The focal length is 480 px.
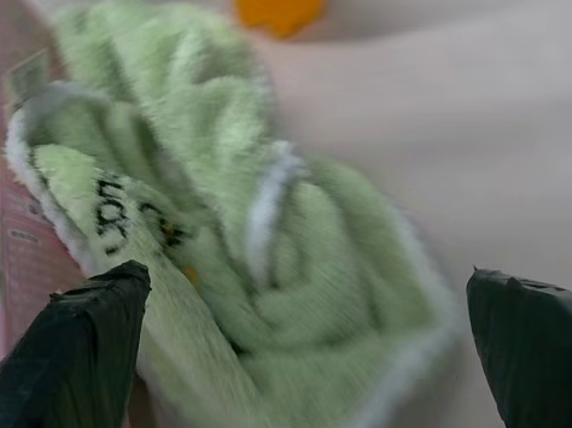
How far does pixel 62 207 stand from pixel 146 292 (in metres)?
0.07

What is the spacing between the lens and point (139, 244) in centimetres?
14.6

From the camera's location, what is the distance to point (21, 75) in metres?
0.18

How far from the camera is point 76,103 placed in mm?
187

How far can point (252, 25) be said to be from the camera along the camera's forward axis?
0.924 ft

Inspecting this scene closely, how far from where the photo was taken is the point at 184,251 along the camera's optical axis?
0.16 meters

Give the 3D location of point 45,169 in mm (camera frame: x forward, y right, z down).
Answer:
(152, -79, -15)

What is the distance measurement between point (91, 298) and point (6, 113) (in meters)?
0.12

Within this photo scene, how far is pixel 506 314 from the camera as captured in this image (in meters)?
0.09

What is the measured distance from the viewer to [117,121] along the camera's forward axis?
190 mm

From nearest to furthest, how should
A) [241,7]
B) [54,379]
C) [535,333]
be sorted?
[54,379] → [535,333] → [241,7]

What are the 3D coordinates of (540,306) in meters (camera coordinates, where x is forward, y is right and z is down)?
(0.078, 0.041, 0.015)

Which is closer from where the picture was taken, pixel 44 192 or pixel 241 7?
pixel 44 192

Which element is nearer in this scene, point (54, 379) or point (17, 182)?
point (54, 379)

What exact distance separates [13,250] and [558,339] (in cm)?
13.1

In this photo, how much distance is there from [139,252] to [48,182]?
3.9cm

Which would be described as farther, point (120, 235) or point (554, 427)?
point (120, 235)

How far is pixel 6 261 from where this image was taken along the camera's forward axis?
4.91 inches

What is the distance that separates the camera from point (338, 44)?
0.903ft

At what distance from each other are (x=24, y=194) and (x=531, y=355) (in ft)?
0.47

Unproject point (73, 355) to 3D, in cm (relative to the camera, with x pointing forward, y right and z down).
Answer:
(6.3, -3.0, 2.0)

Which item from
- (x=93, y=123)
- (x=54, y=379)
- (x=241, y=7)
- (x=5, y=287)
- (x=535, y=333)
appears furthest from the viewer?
(x=241, y=7)
